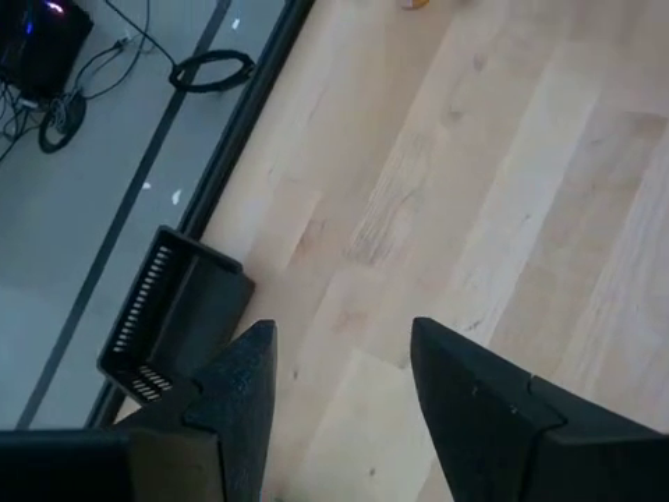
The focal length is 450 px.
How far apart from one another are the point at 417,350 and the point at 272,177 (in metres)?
0.38

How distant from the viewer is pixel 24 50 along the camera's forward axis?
6.283 ft

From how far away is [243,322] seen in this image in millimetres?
430

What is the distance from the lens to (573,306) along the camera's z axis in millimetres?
334

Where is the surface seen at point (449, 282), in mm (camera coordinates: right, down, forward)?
(91, 25, 370)

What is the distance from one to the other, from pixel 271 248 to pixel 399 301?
13.7cm

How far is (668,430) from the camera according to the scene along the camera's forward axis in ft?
0.98

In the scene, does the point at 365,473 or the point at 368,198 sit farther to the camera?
the point at 368,198

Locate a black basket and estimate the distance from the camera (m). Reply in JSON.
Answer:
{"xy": [177, 314], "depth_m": 0.459}

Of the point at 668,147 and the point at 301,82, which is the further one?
the point at 301,82

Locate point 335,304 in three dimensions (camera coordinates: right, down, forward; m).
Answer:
(0.000, 0.047, 0.400)

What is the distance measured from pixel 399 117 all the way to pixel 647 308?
24.4 centimetres

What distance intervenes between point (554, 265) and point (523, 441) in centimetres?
31.2

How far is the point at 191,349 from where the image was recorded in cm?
44.3

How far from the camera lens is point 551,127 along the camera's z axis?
1.211 ft

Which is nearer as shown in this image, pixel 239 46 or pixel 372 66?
pixel 372 66

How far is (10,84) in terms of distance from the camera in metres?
2.00

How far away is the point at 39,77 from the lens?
6.533ft
